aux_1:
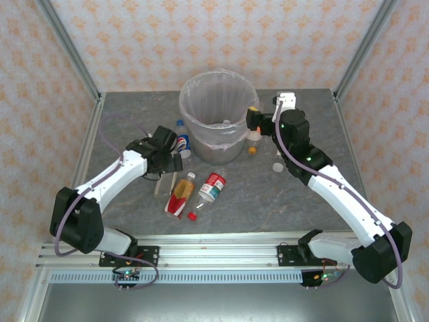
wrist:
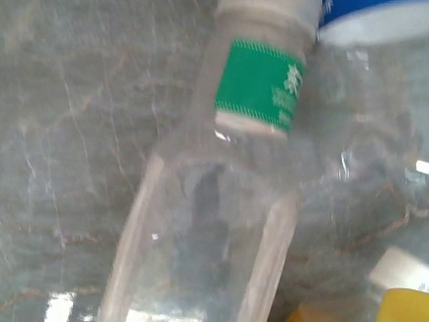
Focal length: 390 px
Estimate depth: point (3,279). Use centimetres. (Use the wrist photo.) 18.5
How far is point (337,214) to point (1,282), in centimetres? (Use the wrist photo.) 17.0
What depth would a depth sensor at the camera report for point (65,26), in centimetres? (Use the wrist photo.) 17.9
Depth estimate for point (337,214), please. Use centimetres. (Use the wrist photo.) 19.6
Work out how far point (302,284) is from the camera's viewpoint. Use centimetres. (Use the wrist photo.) 19.6
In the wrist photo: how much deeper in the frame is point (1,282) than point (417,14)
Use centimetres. 4.7
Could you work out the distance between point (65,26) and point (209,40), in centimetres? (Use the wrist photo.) 6.9
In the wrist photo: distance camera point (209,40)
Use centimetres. 18.6
